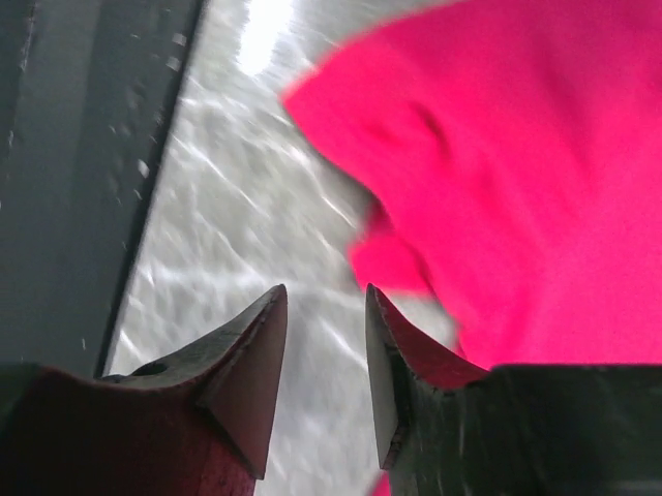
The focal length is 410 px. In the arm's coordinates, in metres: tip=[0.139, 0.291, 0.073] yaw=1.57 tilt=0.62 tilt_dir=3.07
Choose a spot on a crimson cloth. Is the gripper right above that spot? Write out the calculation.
Crimson cloth: at (498, 123)
Spot straight below the gripper: (323, 247)
Gap right in the picture ≈ 0.085 m
Gap up in the picture ≈ 0.064 m
Picture right, in the arm's axes = (cos(yaw), sin(yaw)) = (cos(1.57), sin(1.57)) = (0.001, 1.000)
Picture up, in the arm's axes = (-sin(yaw), cos(yaw)) = (-1.000, 0.001)
Move = gap right · picture right + gap up · picture up = 0.085 · (0.001, 1.000) + 0.064 · (-1.000, 0.001) = (-0.064, 0.085) m
New position = tip + move = (0.139, 0.291) + (-0.064, 0.085) = (0.075, 0.376) m
Distance to move = √((-0.064)² + 0.085²) = 0.106 m
Lined up (within 0.02 m)? 0.106 ≥ 0.02, so no
